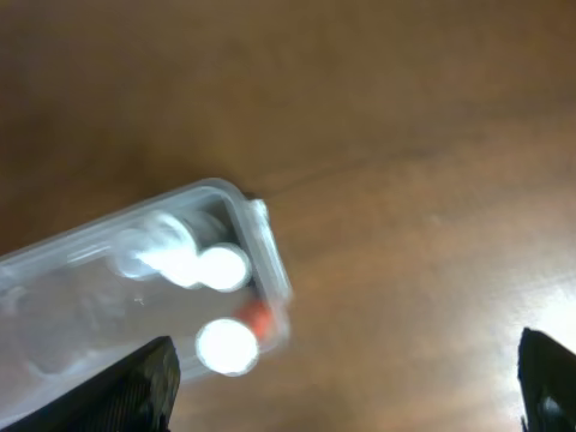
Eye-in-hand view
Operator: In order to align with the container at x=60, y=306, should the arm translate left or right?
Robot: left
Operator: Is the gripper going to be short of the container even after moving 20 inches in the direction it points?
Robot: no
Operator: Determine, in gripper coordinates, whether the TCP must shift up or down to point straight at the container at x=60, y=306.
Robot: down
